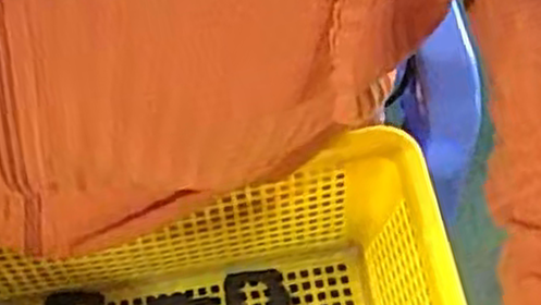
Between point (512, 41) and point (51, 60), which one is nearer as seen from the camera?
point (51, 60)

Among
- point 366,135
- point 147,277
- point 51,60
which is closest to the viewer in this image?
point 51,60

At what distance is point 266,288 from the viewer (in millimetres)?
498

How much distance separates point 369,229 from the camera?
1.598 ft

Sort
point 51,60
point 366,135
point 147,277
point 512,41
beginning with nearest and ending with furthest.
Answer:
point 51,60, point 512,41, point 366,135, point 147,277

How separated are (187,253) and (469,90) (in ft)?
0.668

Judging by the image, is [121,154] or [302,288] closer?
[121,154]

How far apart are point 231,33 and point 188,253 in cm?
26.1

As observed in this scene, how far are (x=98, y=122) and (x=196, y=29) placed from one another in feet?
0.159

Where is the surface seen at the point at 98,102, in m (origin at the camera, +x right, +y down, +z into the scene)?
(-0.052, -0.015, 0.255)

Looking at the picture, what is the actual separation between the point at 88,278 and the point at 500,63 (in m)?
0.299

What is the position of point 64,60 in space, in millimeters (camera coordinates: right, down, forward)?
(-58, -26, 237)

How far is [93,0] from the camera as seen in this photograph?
0.733 ft

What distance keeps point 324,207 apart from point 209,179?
0.161 metres

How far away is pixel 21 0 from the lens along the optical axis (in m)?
0.217

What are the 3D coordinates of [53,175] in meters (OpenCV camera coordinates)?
(-0.073, 0.008, 0.284)

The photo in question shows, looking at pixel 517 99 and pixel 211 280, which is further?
pixel 211 280

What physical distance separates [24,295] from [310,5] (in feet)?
1.079

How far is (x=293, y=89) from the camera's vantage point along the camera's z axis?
0.858 ft

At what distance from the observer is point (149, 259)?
480 mm

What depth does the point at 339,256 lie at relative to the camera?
1.656 feet

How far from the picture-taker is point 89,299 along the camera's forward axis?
19.63 inches

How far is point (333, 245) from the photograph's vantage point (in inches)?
19.67
